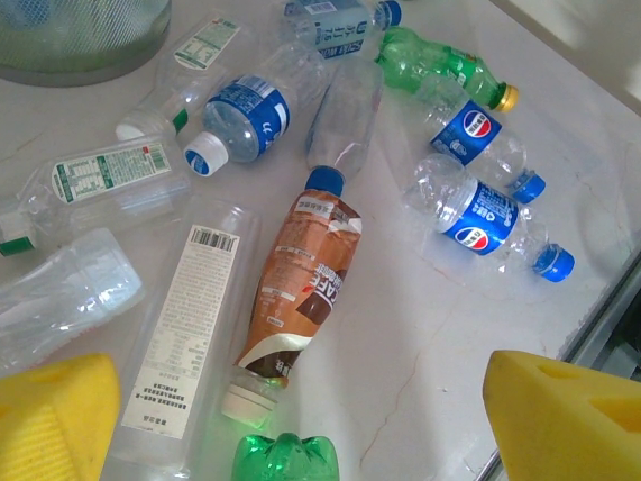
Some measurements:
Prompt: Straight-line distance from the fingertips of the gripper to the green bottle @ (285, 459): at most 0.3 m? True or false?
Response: True

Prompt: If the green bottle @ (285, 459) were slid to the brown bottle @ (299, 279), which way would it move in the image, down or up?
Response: Up

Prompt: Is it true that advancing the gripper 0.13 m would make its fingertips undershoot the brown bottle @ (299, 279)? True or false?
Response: True

